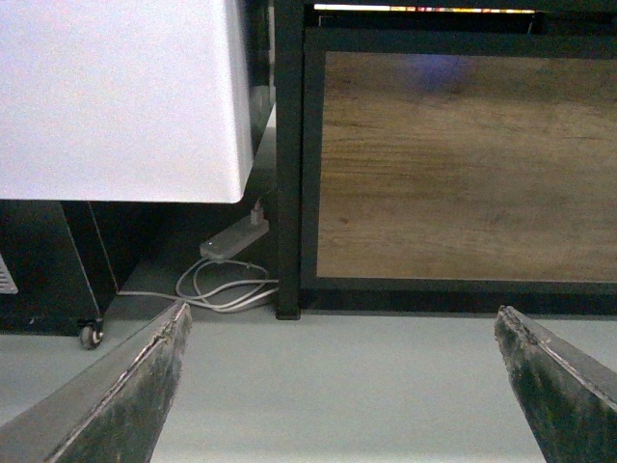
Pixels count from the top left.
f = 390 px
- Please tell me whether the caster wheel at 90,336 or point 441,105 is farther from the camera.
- the caster wheel at 90,336
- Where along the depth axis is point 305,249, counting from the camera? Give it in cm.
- approximately 73.5 cm
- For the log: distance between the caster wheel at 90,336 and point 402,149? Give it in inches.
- approximately 27.5 in
